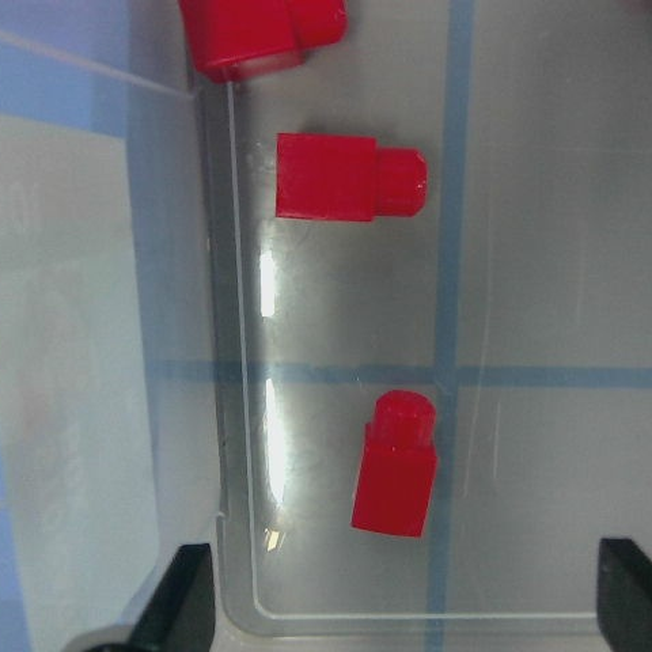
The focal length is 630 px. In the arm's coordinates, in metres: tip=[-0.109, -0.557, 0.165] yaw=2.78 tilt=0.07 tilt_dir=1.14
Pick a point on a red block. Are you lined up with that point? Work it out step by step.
Red block: at (398, 462)
Where the gripper would land: (385, 422)
Error right in the image ~ 0.004 m
Error up in the image ~ -0.014 m
Image right, in the arm's axes = (cos(yaw), sin(yaw)) = (cos(2.78), sin(2.78)) = (-0.935, 0.354)
Image up, in the arm's axes = (-sin(yaw), cos(yaw)) = (-0.354, -0.935)
Move = error right * image right + error up * image up = 0.004 * (-0.935, 0.354) + (-0.014) * (-0.354, -0.935) = (0.001, 0.015) m
New position = tip + move = (-0.109, -0.557) + (0.001, 0.015) = (-0.108, -0.542) m
Length of the move = sqrt(0.001**2 + 0.015**2) = 0.015 m
Lined up (within 0.02 m)? 0.015 < 0.02, so yes
